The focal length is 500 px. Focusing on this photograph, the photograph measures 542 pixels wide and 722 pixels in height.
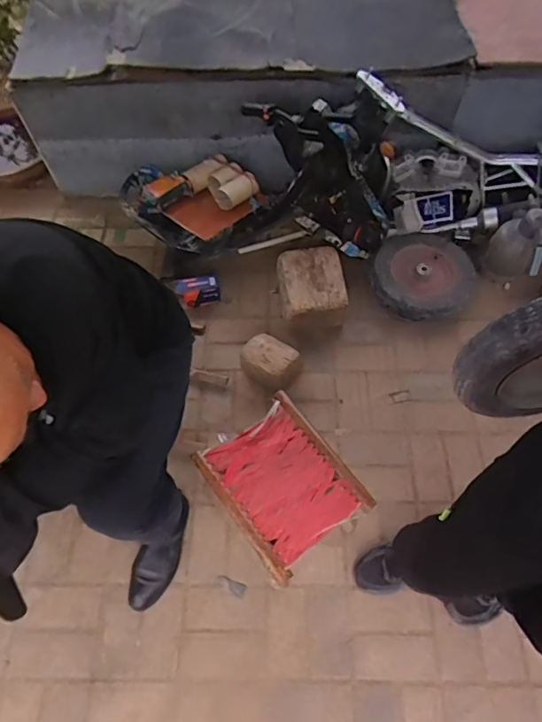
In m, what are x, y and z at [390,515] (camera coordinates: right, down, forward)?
(0.304, 0.394, 1.264)

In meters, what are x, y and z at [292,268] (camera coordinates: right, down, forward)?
(0.063, -0.271, 1.449)

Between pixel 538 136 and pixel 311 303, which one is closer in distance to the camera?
pixel 311 303

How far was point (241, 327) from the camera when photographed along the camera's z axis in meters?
1.506

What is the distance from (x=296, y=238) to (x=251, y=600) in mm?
1078

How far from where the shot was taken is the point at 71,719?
1.051 m

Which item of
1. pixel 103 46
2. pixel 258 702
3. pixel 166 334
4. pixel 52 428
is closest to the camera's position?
pixel 52 428

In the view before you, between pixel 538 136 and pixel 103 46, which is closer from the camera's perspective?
pixel 103 46

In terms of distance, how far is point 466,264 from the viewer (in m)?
1.515

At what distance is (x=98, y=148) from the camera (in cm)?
158.5

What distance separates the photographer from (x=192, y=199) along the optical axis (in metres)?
1.520

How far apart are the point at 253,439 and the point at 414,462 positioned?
0.499m

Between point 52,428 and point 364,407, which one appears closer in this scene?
point 52,428

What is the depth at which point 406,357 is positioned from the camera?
1.463 m

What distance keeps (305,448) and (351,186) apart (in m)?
0.793

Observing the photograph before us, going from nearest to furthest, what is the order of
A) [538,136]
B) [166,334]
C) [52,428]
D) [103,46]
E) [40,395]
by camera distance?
[40,395] < [52,428] < [166,334] < [103,46] < [538,136]

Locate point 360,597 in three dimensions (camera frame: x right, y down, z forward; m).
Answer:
(0.212, 0.563, 1.177)

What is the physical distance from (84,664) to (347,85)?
157.1 cm

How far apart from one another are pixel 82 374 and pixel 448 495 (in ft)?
3.254

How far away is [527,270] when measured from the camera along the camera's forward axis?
146.3 centimetres

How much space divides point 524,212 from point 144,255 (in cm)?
120.9

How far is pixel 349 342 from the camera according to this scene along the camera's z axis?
147.0cm

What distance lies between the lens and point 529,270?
4.782 feet
